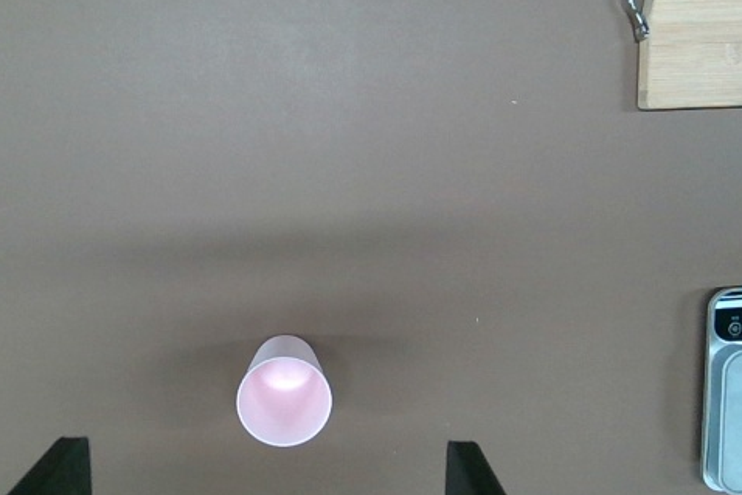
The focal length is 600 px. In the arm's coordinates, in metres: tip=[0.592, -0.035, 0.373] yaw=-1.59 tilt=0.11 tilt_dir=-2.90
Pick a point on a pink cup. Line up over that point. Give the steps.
Pink cup: pixel (284, 394)
Going straight down, the gripper lands at: (285, 213)
Offset right in the picture ≈ -0.005 m
Offset up in the picture ≈ -0.163 m
Picture right, in the arm's axes = (cos(yaw), sin(yaw)) = (cos(-1.59), sin(-1.59)) = (-0.019, -1.000)
Picture up, in the arm's axes = (-sin(yaw), cos(yaw)) = (1.000, -0.019)
Move = offset right * picture right + offset up * picture up = -0.005 * (-0.019, -1.000) + (-0.163) * (1.000, -0.019) = (-0.163, 0.008) m
New position = tip + move = (0.592, -0.035) + (-0.163, 0.008) = (0.429, -0.027) m
Length of the move = sqrt((-0.163)^2 + 0.008^2) = 0.163 m
Lined up already (within 0.02 m)? 0.163 >= 0.02, so no
